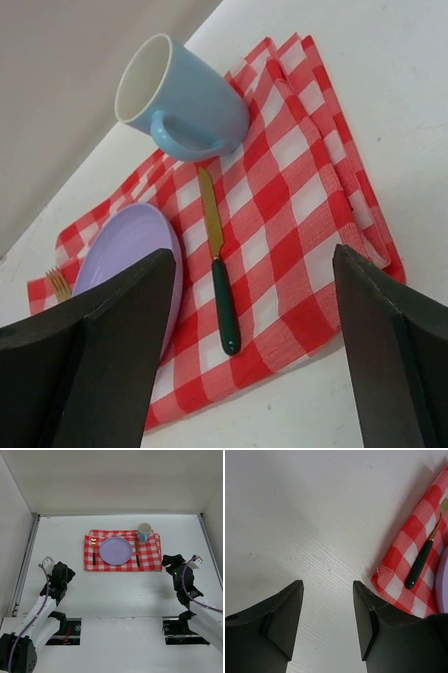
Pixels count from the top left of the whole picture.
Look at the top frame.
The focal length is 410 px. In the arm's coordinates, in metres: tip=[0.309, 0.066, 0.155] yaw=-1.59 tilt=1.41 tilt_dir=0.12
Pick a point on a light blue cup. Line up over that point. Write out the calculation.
Light blue cup: pixel (178, 98)
Where the gripper would land: (409, 311)
Error right in the picture ≈ -0.115 m
Error up in the picture ≈ 0.170 m
Picture right, in the arm's axes = (cos(yaw), sin(yaw)) = (cos(-1.59), sin(-1.59)) = (-0.019, -1.000)
Picture up, in the arm's axes = (-sin(yaw), cos(yaw)) = (1.000, -0.019)
Move = error right × picture right + error up × picture up = -0.115 × (-0.019, -1.000) + 0.170 × (1.000, -0.019) = (0.172, 0.112) m
Goal = tip + move = (0.309, 0.066) + (0.172, 0.112) = (0.481, 0.178) m
Length of the move = √(0.172² + 0.112²) = 0.205 m
Already lined up (within 0.02 m)? 0.205 ≥ 0.02, so no
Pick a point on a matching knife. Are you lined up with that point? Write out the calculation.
Matching knife: pixel (217, 269)
Where the gripper would land: (409, 311)
Error right in the picture ≈ -0.150 m
Error up in the picture ≈ 0.058 m
Picture right, in the arm's axes = (cos(yaw), sin(yaw)) = (cos(-1.59), sin(-1.59)) = (-0.019, -1.000)
Picture up, in the arm's axes = (-sin(yaw), cos(yaw)) = (1.000, -0.019)
Move = error right × picture right + error up × picture up = -0.150 × (-0.019, -1.000) + 0.058 × (1.000, -0.019) = (0.061, 0.149) m
Goal = tip + move = (0.309, 0.066) + (0.061, 0.149) = (0.370, 0.215) m
Length of the move = √(0.061² + 0.149²) = 0.161 m
Lined up (within 0.02 m)? 0.161 ≥ 0.02, so no
